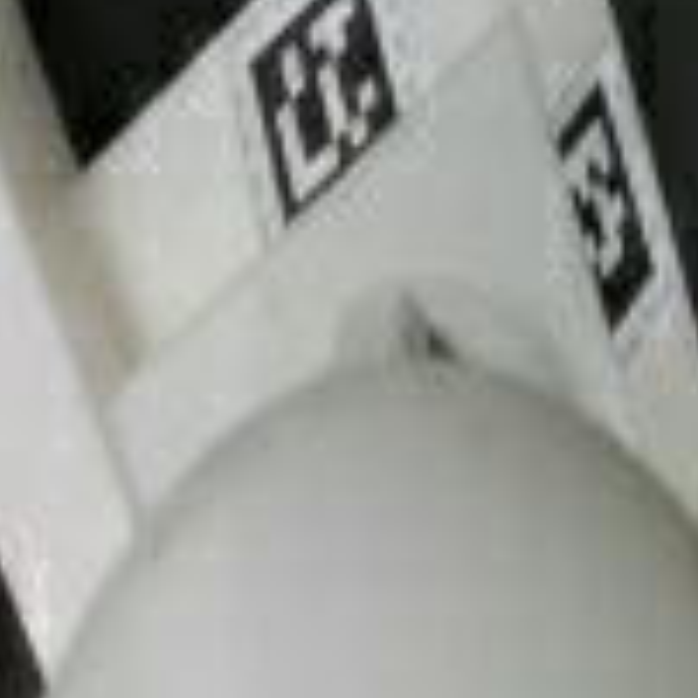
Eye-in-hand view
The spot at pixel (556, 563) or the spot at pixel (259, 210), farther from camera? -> The spot at pixel (259, 210)
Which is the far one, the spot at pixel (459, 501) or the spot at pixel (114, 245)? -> The spot at pixel (114, 245)
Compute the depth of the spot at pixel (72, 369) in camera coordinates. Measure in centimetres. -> 16.9 centimeters
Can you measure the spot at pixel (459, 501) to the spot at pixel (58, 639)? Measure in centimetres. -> 12.6 centimeters
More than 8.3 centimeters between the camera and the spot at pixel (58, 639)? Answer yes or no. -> Yes
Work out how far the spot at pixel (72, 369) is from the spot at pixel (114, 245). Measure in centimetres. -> 2.2 centimeters
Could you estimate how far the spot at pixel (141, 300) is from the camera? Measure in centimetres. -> 18.6 centimeters
